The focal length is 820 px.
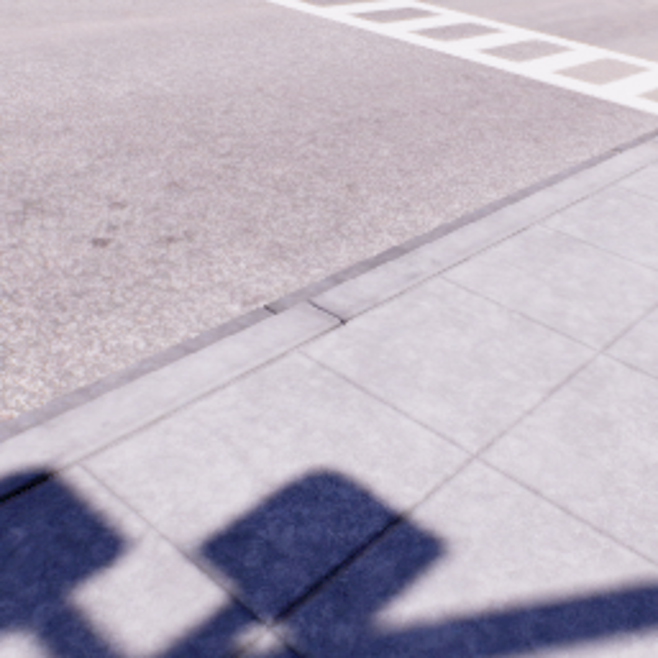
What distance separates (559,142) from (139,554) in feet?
22.9

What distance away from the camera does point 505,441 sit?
4100mm

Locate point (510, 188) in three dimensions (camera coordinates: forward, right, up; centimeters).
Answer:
(761, 176, 137)

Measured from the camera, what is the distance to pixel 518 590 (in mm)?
3349

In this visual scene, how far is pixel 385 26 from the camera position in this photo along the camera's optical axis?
13326 mm

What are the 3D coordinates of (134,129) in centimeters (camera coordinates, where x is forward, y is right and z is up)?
(837, -190, 204)

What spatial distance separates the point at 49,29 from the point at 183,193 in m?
5.93

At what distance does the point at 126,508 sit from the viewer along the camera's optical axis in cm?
371

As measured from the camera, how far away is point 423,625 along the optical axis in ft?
10.5

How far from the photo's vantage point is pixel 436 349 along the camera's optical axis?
188 inches

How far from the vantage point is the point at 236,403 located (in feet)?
14.2

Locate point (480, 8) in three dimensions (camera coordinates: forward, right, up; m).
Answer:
(15.42, 3.00, 6.38)

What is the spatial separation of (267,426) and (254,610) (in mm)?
1062

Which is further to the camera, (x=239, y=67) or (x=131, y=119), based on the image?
(x=239, y=67)

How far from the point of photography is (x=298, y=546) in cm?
354

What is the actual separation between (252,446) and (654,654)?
1.96m

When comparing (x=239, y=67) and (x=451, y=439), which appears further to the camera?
(x=239, y=67)

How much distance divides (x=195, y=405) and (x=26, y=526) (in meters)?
0.95

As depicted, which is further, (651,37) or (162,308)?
(651,37)

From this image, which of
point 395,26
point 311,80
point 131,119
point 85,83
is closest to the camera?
point 131,119

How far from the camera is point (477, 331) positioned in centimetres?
495

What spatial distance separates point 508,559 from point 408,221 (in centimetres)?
387

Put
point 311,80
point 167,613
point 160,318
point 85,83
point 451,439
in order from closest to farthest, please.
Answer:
point 167,613 < point 451,439 < point 160,318 < point 85,83 < point 311,80
